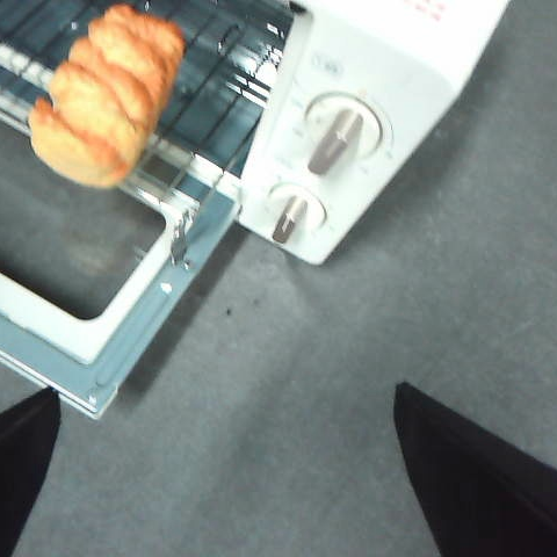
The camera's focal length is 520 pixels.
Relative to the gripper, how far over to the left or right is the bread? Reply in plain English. Something like 6.2 cm left.
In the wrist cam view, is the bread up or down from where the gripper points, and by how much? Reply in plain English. 6.2 cm up relative to the gripper axis.
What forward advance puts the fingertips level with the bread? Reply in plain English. Close to 18.3 cm.
